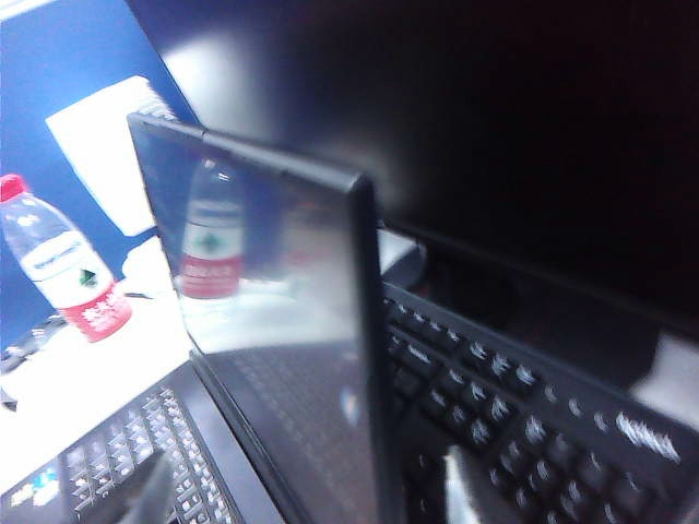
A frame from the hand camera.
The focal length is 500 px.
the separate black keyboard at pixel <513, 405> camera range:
29.8 cm
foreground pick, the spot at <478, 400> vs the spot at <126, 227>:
the spot at <478, 400>
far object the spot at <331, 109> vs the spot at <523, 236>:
the spot at <331, 109>
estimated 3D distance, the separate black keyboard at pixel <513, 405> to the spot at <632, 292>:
13.4 cm
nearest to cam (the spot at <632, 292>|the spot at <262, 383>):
the spot at <632, 292>
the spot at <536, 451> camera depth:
27.7 cm
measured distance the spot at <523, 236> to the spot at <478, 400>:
13.4 cm
